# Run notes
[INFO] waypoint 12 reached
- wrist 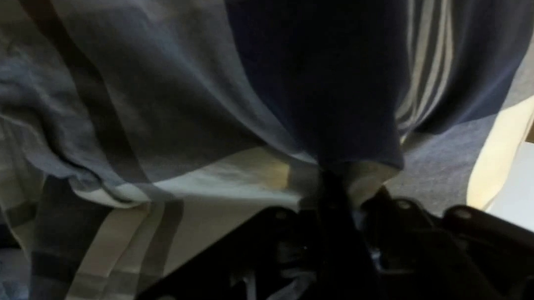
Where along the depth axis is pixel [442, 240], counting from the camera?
9.9cm
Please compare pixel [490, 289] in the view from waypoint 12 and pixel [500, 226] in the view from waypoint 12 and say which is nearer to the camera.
pixel [490, 289] in the view from waypoint 12
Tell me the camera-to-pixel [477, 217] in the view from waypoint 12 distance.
11.6cm
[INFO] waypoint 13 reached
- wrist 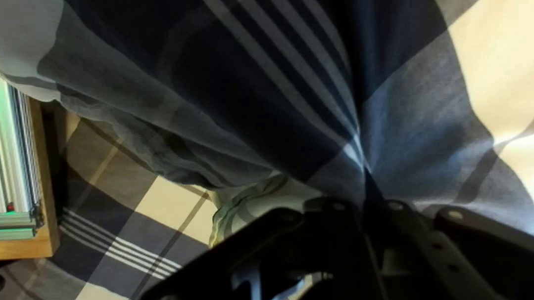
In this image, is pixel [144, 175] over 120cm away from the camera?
no
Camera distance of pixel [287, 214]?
11.8cm
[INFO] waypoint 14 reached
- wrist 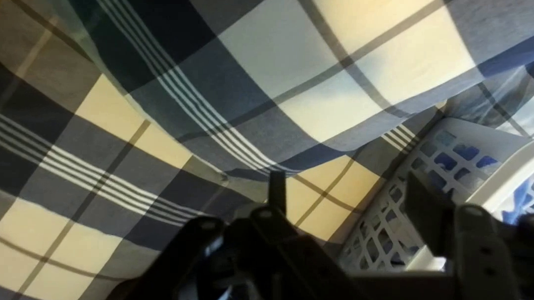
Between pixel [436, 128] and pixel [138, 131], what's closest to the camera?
pixel [138, 131]
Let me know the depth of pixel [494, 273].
8.5cm
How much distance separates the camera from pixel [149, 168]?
53.4cm
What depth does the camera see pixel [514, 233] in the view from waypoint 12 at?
10.7cm
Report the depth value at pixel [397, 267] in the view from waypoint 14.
50.6cm
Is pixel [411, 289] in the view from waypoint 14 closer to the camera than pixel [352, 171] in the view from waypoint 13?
yes
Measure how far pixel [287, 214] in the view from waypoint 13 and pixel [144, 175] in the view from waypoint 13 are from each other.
48.1cm
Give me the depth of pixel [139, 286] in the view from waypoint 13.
62.5cm
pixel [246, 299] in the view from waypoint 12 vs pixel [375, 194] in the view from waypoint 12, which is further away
pixel [375, 194] in the view from waypoint 12
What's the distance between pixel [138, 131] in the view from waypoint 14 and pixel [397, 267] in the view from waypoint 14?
40.6cm
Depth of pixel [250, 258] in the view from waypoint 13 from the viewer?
9.9cm
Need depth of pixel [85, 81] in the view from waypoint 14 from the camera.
46.4cm
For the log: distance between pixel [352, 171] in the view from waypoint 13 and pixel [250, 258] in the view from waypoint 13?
5.2cm
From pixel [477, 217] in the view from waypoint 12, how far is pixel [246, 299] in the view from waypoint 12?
7.8cm
